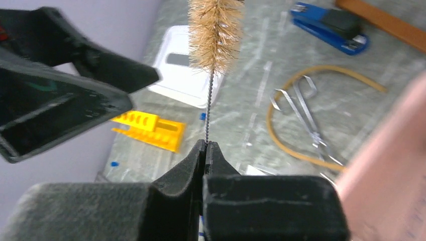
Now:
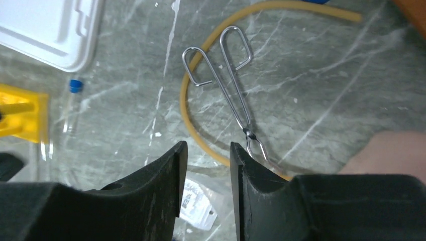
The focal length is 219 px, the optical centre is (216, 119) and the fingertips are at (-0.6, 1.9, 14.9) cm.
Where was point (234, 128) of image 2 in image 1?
[302, 136]
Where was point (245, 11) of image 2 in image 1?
[310, 66]
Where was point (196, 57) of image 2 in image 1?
[278, 94]
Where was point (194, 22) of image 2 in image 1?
[277, 74]
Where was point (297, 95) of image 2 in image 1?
[348, 110]
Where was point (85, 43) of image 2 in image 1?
[213, 92]
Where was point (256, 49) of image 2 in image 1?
[318, 85]
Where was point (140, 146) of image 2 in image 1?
[236, 153]
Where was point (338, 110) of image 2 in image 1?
[380, 117]
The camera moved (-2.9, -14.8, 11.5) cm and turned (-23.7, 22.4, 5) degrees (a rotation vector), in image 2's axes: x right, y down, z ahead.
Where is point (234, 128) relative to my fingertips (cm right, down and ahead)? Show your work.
In image 1: (302, 136)
Lens distortion: small
With the camera's turn undone = (302, 136) rotated by (23.7, -22.4, -5) degrees = (211, 40)
Parallax in y = 40 - 128 = -88 px
Pixels from centre = 40 - 119 = -79 px
Depth = (focal length * move down - pixels from centre * move ahead) / parallax = (219 * (-14.8) - (-79) * 11.5) / (-88) = (-3241.2 - (-908.5)) / (-88) = -2332.7 / (-88) = 26.5 cm
Right of the camera = (x - centre x) * depth / focal length = (234 - 216) * 26.5 / 219 = 2.2 cm
Down from the camera = (y - centre y) * depth / focal length = (128 - 119) * 26.5 / 219 = 1.1 cm
From the fingertips = (right, down, depth) - fingertips = (2.2, 1.1, 26.5) - (-0.6, 1.9, 14.9) = (2.8, -0.8, 11.6) cm
Between the fingers? no
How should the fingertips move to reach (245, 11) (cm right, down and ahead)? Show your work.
In image 1: (310, 66)
Lens distortion: small
With the camera's turn undone = (310, 66) rotated by (23.7, -22.4, -5) degrees = (218, -44)
Parallax in y = -44 - 11 = -55 px
Pixels from centre = -44 - 119 = -163 px
Depth = (focal length * move down - pixels from centre * move ahead) / parallax = (219 * (-14.8) - (-163) * 11.5) / (-55) = (-3241.2 - (-1874.5)) / (-55) = -1366.7 / (-55) = 24.8 cm
Right of the camera = (x - centre x) * depth / focal length = (245 - 216) * 24.8 / 219 = 3.3 cm
Down from the camera = (y - centre y) * depth / focal length = (11 - 119) * 24.8 / 219 = -12.2 cm
From the fingertips = (right, down, depth) - fingertips = (3.3, -12.2, 24.8) - (-0.6, 1.9, 14.9) = (3.9, -14.1, 9.9) cm
Between the fingers? no
